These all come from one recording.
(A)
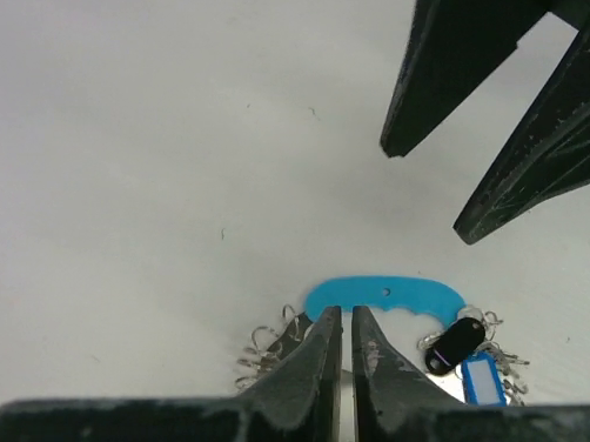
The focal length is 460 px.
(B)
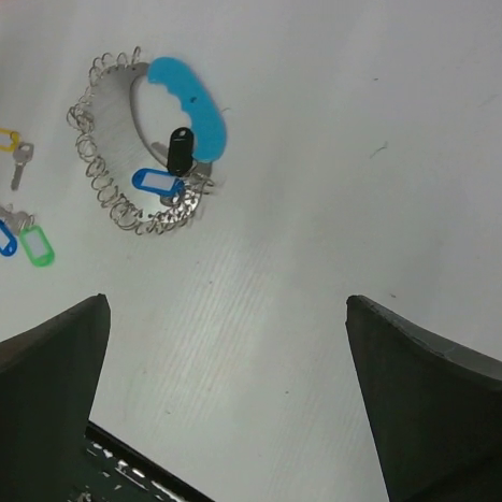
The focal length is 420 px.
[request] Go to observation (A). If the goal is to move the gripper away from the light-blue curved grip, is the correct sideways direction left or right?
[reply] Left
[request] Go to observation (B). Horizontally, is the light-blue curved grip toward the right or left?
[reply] Left
